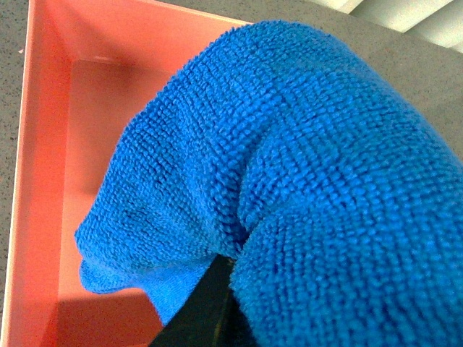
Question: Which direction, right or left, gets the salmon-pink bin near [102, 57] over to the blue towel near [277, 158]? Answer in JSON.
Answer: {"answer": "right"}

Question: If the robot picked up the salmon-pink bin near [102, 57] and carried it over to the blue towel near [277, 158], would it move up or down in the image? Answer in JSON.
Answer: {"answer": "down"}

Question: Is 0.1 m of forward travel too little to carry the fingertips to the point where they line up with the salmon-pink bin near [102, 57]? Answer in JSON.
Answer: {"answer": true}

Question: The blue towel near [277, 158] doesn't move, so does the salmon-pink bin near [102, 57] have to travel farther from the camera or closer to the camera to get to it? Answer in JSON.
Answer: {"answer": "closer"}

